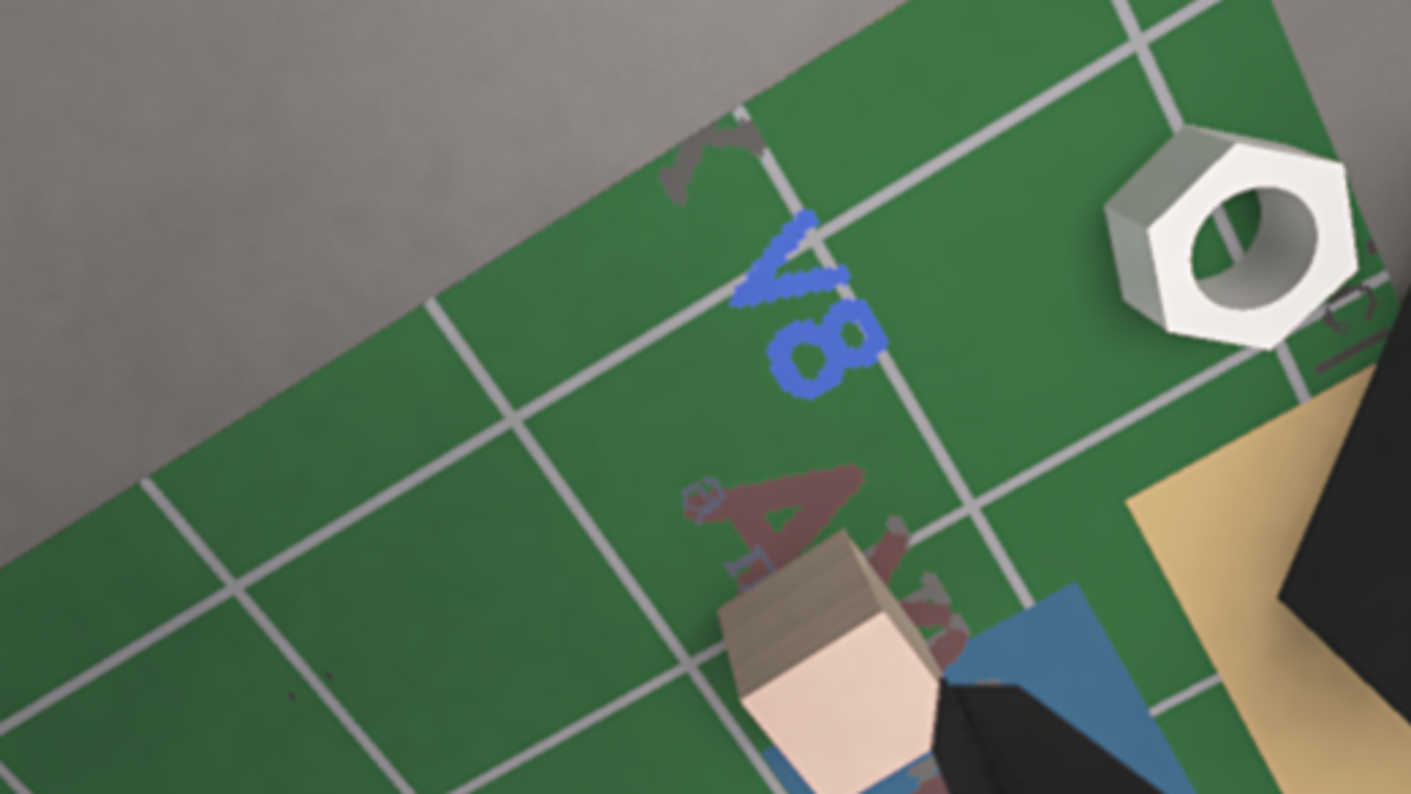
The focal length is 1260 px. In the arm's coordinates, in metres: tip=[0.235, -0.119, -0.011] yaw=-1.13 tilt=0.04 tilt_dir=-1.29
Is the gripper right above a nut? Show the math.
Nut: at (1276, 259)
Where the gripper would land: (480, 337)
Offset right in the image: about 0.109 m
Offset up in the image: about 0.014 m
Image right, in the arm's axes = (cos(yaw), sin(yaw)) = (cos(-1.13), sin(-1.13)) = (0.427, -0.904)
Image up, in the arm's axes = (-sin(yaw), cos(yaw)) = (0.904, 0.427)
Move = offset right * image right + offset up * image up = 0.109 * (0.427, -0.904) + 0.014 * (0.904, 0.427) = (0.059, -0.093) m
Goal = tip + move = (0.235, -0.119) + (0.059, -0.093) = (0.294, -0.212) m
Distance to move = sqrt(0.059^2 + (-0.093)^2) = 0.110 m
Lined up (within 0.02 m)? 0.110 >= 0.02, so no
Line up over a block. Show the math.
Block: at (833, 670)
Where the gripper would land: (480, 337)
Offset right in the image: about 0.047 m
Offset up in the image: about -0.040 m
Image right, in the arm's axes = (cos(yaw), sin(yaw)) = (cos(-1.13), sin(-1.13)) = (0.427, -0.904)
Image up, in the arm's axes = (-sin(yaw), cos(yaw)) = (0.904, 0.427)
Move = offset right * image right + offset up * image up = 0.047 * (0.427, -0.904) + (-0.040) * (0.904, 0.427) = (-0.016, -0.060) m
Goal = tip + move = (0.235, -0.119) + (-0.016, -0.060) = (0.219, -0.179) m
Distance to move = sqrt((-0.016)^2 + (-0.060)^2) = 0.062 m
Already lined up (within 0.02 m)? 0.062 >= 0.02, so no
